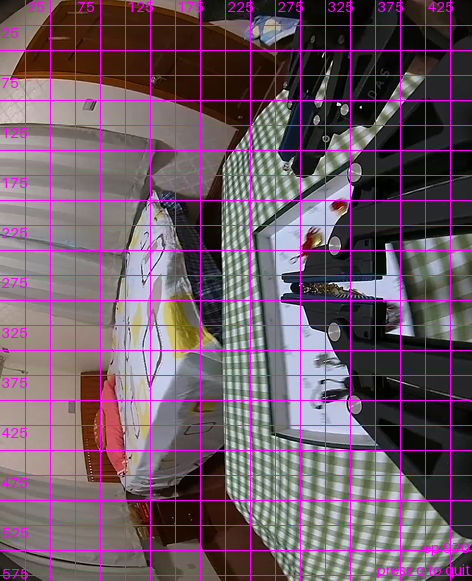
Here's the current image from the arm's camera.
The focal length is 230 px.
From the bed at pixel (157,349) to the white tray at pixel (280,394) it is 472 millimetres.
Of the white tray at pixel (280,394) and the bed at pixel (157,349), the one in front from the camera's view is the white tray.
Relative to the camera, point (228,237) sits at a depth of 568 millimetres.
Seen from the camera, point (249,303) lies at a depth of 466 millimetres.
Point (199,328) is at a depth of 586 millimetres.
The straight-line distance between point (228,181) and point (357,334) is 637 millimetres.
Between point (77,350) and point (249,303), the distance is 2487 millimetres.
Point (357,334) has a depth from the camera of 70 millimetres.
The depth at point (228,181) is 615 millimetres.
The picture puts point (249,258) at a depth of 483 millimetres.
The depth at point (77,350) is 2085 millimetres.
